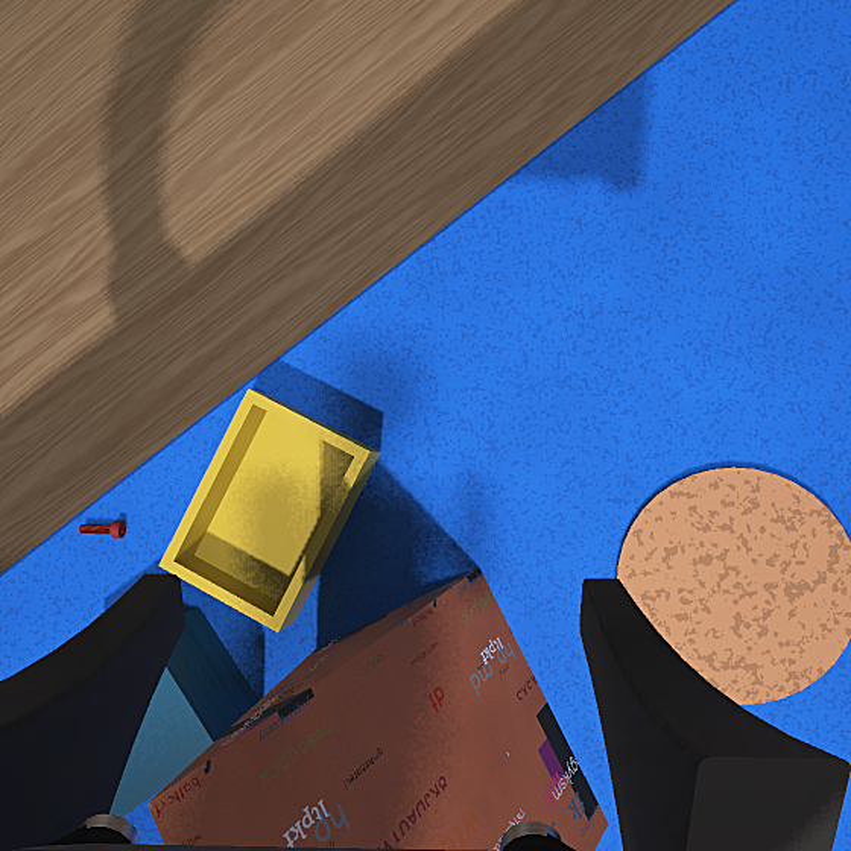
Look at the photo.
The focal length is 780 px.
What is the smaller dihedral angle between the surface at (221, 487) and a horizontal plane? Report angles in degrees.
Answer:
88°
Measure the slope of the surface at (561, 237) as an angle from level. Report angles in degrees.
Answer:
0°
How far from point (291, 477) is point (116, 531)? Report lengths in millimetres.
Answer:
78 millimetres
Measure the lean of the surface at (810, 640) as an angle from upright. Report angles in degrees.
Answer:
90°
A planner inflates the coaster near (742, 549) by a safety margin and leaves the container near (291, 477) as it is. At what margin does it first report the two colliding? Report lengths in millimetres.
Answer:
104 millimetres
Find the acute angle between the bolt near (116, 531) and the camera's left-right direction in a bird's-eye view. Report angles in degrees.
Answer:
1°
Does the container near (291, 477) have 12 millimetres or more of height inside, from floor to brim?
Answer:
yes
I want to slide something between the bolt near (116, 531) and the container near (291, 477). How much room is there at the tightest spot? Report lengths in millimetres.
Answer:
28 millimetres
